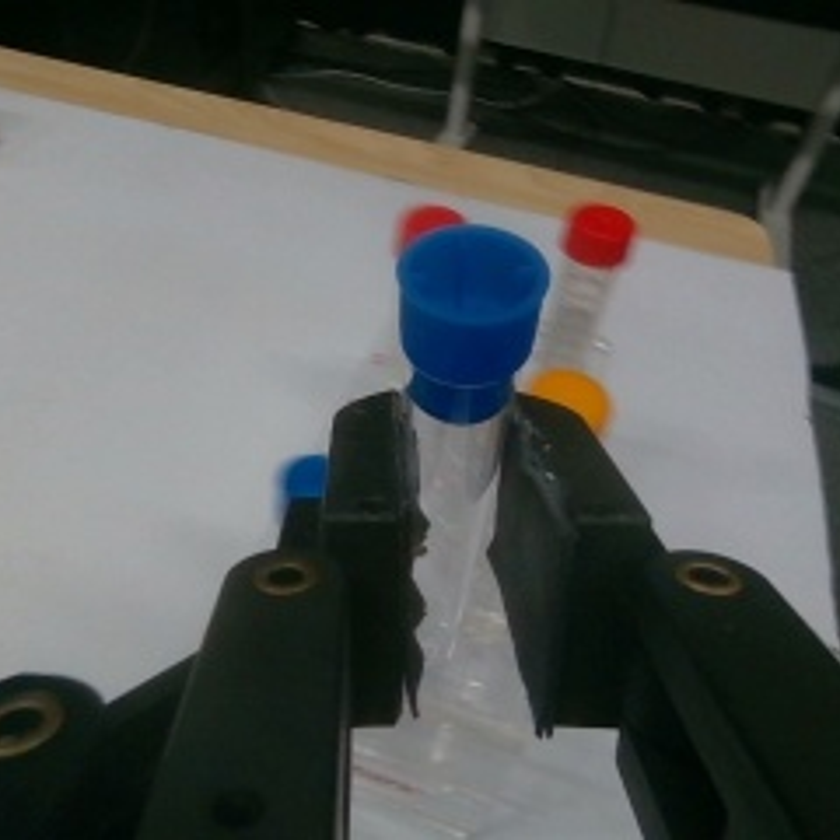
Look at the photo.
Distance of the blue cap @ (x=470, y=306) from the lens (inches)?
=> 3.0 inches
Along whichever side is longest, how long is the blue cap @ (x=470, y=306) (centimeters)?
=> 2.2 centimeters
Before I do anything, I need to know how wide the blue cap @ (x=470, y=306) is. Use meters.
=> 0.014 meters
